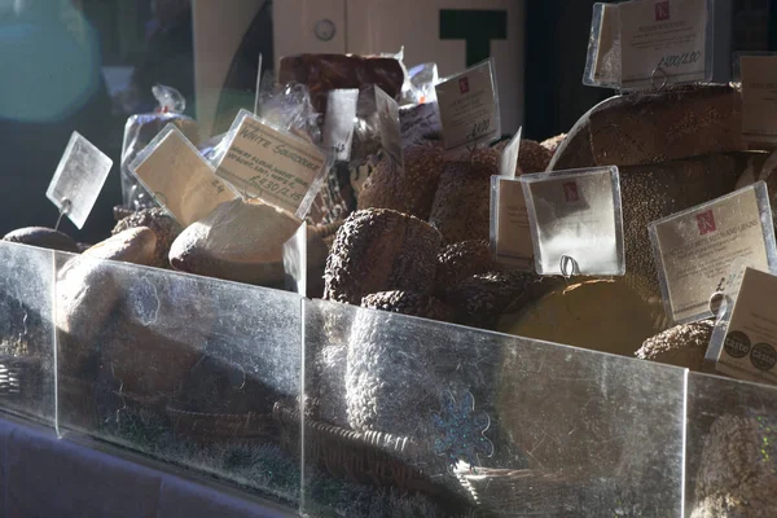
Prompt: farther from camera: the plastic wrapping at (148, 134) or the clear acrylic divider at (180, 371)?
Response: plastic wrapping

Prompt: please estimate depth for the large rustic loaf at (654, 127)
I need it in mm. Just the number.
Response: 1765

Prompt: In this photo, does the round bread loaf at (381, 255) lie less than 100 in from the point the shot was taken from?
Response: yes

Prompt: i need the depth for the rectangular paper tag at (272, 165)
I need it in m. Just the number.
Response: 2.105

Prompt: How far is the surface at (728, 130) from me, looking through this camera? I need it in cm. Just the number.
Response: 177.5

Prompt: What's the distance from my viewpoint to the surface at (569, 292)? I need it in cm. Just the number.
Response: 169.0

